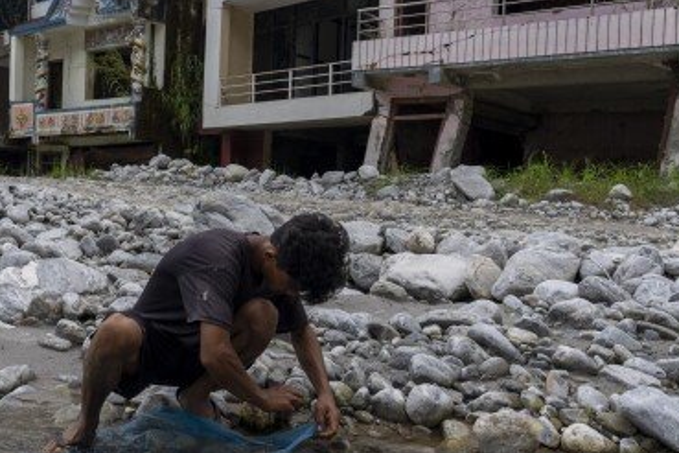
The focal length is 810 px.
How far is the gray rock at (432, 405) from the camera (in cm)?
343.6
